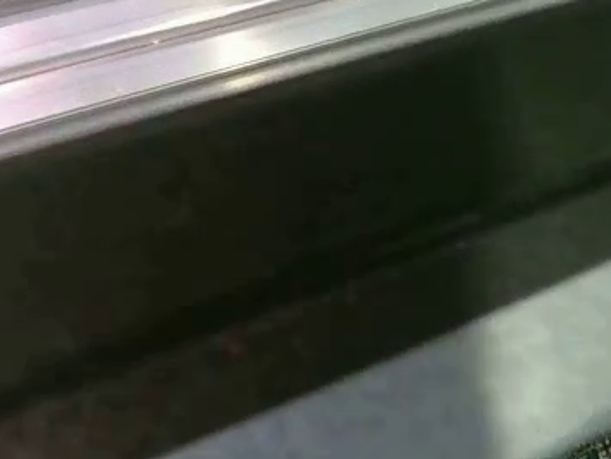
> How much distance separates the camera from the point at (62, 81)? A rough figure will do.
Approximately 8 inches
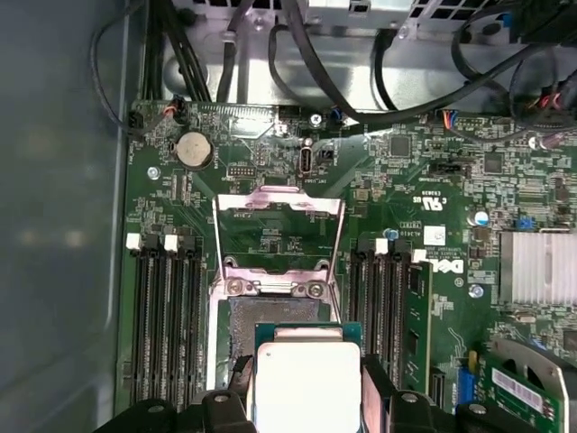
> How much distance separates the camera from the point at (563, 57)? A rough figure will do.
Approximately 8 inches
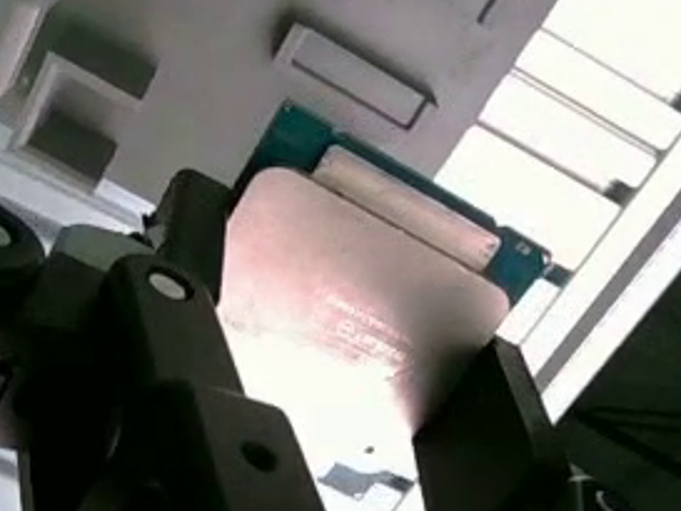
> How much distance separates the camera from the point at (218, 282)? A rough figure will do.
Approximately 5 inches
